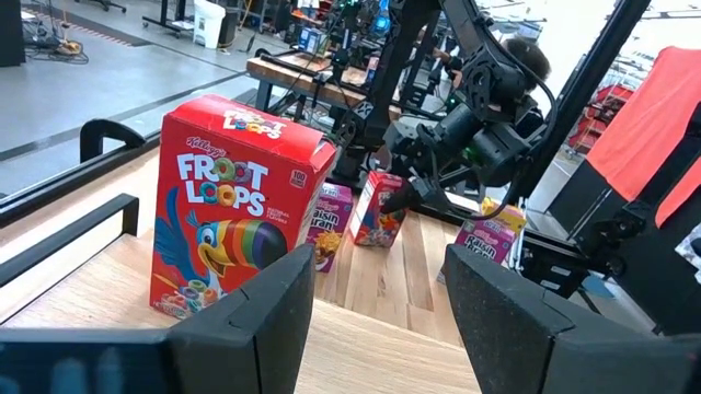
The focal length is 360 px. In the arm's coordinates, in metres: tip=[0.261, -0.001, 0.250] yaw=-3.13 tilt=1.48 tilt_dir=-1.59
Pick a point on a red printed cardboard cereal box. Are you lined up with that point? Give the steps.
Red printed cardboard cereal box: pixel (246, 162)
Going straight down, the gripper lands: below the image
Error right in the image ≈ -0.058 m
Error up in the image ≈ 0.056 m
Image right, in the arm's axes = (cos(yaw), sin(yaw)) = (cos(-3.13), sin(-3.13)) = (-1.000, -0.012)
Image up, in the arm's axes = (-sin(yaw), cos(yaw)) = (0.012, -1.000)
Move = error right · image right + error up · image up = -0.058 · (-1.000, -0.012) + 0.056 · (0.012, -1.000) = (0.059, -0.055) m
New position = tip + move = (0.261, -0.001) + (0.059, -0.055) = (0.320, -0.056) m
Distance to move = √(0.059² + (-0.055)²) = 0.081 m
Lined up (within 0.02 m)? 0.081 ≥ 0.02, so no
